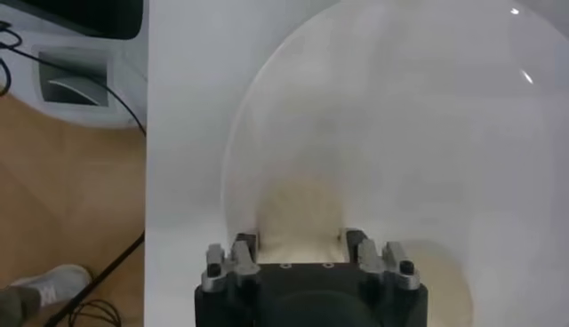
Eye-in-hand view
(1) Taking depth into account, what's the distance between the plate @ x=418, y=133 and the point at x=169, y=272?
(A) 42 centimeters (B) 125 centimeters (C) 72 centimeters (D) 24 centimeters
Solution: D
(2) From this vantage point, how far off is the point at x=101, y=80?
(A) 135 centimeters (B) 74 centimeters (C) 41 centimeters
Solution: B
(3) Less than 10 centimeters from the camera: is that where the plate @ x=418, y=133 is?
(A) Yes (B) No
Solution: B
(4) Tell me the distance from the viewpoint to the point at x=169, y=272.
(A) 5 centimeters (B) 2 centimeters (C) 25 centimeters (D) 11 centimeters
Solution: C
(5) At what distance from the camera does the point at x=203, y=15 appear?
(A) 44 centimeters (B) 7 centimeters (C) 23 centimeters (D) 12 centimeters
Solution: C
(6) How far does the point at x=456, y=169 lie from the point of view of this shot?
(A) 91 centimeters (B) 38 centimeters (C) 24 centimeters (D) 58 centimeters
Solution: C
